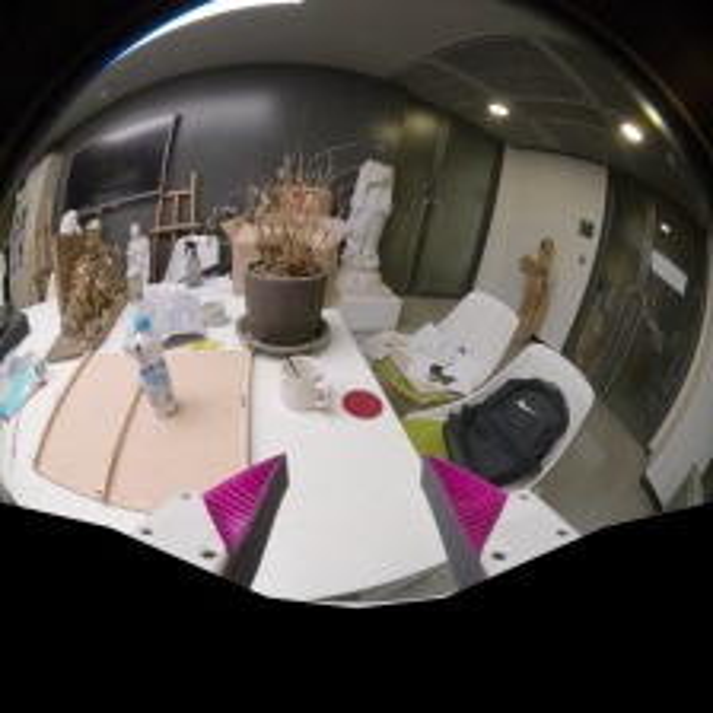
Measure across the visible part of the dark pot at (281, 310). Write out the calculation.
Physical size ≈ 19.0 cm
Edge pixels: (246, 304), (319, 310)
Apparent size = sqrt((319 - 246)^2 + (310 - 304)^2) = 73 px
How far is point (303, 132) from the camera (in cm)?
194.8
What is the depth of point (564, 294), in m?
2.635
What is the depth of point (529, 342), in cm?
321.2
